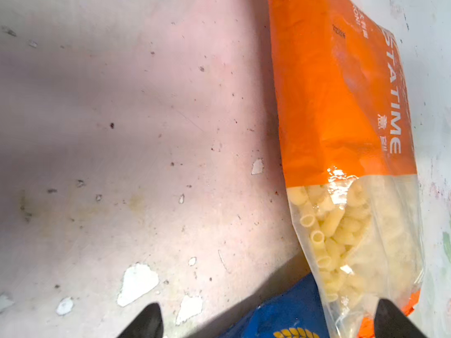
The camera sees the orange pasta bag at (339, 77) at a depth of 17 centimetres.
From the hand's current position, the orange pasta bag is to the right.
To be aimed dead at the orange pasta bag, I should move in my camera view up.
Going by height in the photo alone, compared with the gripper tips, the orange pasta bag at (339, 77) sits higher.
